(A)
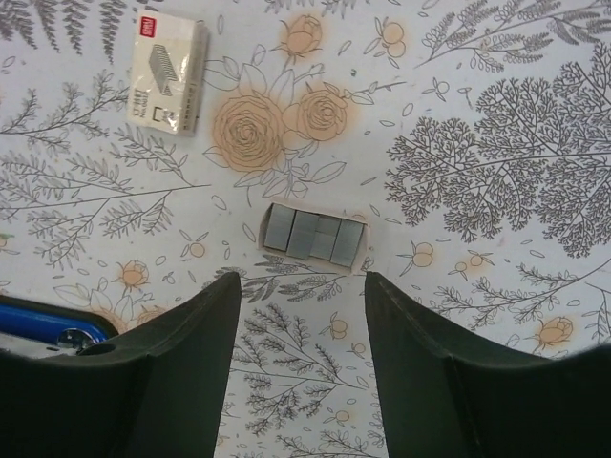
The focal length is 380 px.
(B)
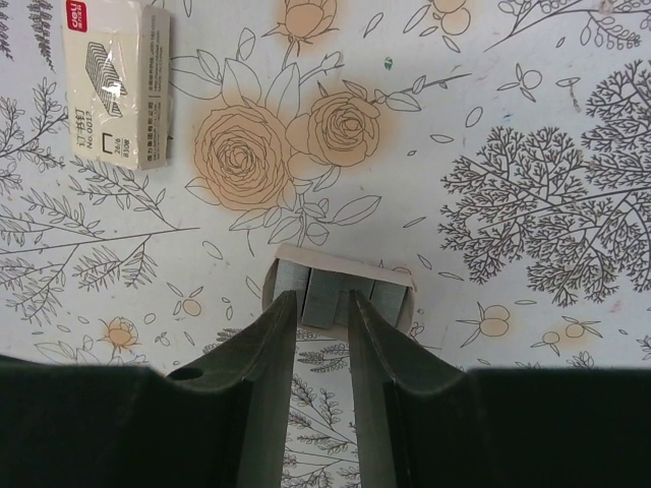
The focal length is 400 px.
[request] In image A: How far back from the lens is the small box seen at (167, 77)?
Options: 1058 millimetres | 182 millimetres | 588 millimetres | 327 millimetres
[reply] 182 millimetres
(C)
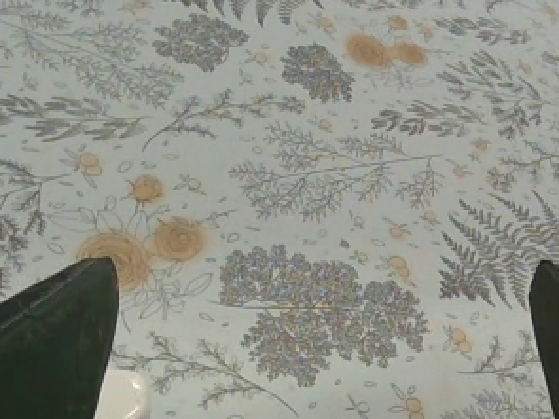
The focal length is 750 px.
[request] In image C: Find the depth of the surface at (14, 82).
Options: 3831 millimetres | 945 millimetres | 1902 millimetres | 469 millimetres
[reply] 469 millimetres
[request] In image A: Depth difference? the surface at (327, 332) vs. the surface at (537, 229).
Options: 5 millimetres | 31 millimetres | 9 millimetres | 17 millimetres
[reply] 31 millimetres
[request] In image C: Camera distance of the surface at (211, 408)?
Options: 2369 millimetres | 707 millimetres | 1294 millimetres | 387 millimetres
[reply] 387 millimetres
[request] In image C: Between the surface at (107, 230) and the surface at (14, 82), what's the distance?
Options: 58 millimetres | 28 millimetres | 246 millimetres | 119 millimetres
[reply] 119 millimetres
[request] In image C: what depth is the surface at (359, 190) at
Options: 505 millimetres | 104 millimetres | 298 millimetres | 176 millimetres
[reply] 505 millimetres
